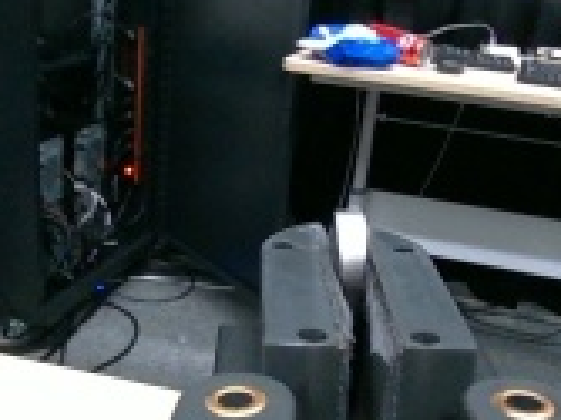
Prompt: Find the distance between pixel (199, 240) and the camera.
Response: 1.99 m

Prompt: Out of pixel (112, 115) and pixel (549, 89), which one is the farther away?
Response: pixel (112, 115)

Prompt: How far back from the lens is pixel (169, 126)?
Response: 2.03 m

